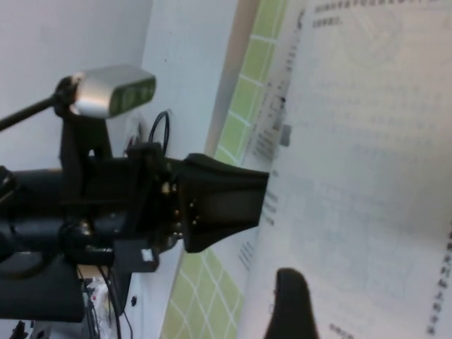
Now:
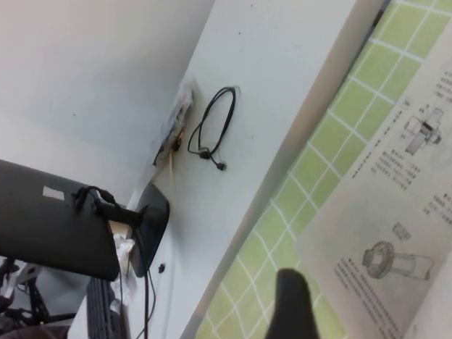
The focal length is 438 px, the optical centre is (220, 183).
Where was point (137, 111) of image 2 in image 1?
hidden
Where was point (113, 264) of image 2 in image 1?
[79, 305]
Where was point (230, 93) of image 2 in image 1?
[165, 117]
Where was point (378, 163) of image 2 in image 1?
[256, 146]
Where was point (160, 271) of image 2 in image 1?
[133, 304]
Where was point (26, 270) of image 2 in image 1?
[35, 335]
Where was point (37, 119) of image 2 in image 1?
hidden
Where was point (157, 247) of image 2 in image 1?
[128, 281]
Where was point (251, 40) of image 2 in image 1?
[174, 63]
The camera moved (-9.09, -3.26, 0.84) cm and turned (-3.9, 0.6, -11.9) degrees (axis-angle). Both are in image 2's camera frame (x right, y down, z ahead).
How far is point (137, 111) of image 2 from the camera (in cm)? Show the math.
Match in image 1: hidden, so can't triangulate
Depth by eye ≈ 138.4 cm
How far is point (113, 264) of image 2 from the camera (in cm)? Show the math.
Match in image 1: (79, 305)
Lens distortion: small
Without the rotation = (79, 305) rotated by (3.9, -0.6, 11.9) degrees = (57, 242)
Disparity in x = 57 − 113 = -56 px
Pixels from centre = 57 − 220 = -163 px
Depth = (focal length × move right − pixels from centre × move ahead) / disparity = (438 × (-9.09) − (-163) × 0.84) / (-56) = (-3981.42 − (-136.92)) / (-56) = -3844.5 / (-56) = 68.7 cm
